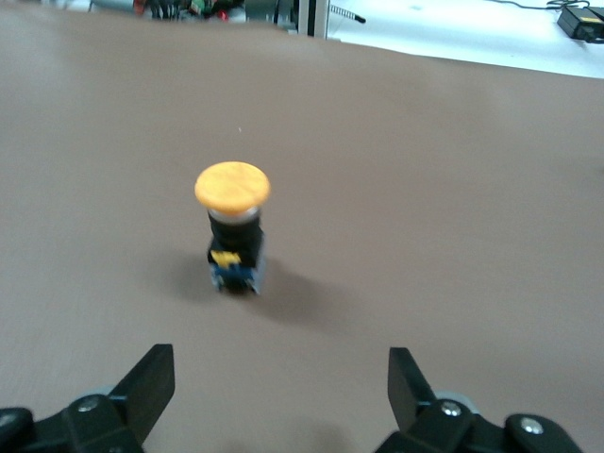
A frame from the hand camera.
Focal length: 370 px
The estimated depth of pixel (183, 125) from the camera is 36.8 cm.
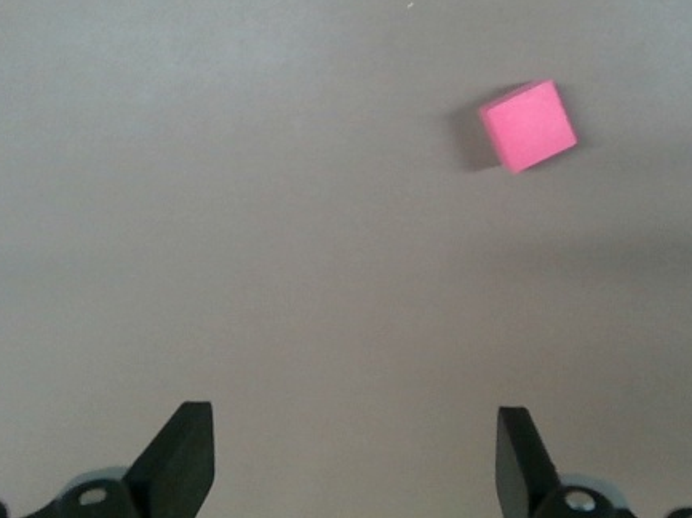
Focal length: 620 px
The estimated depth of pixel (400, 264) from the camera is 60.7 cm.
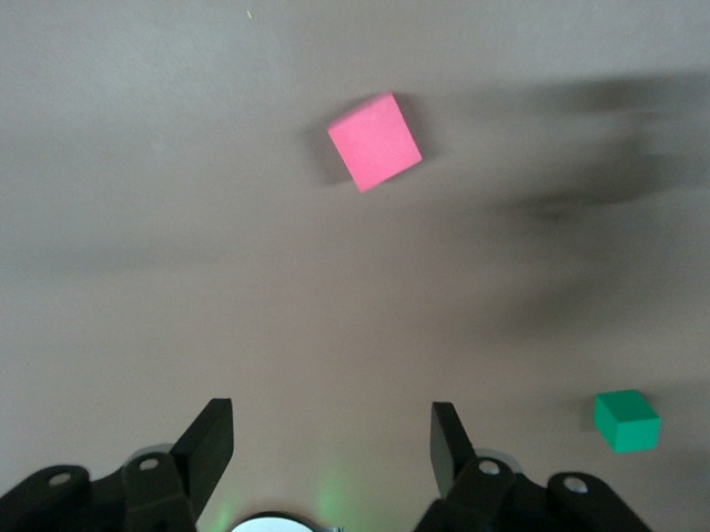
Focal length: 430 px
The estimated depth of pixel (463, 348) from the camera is 50.8 cm.
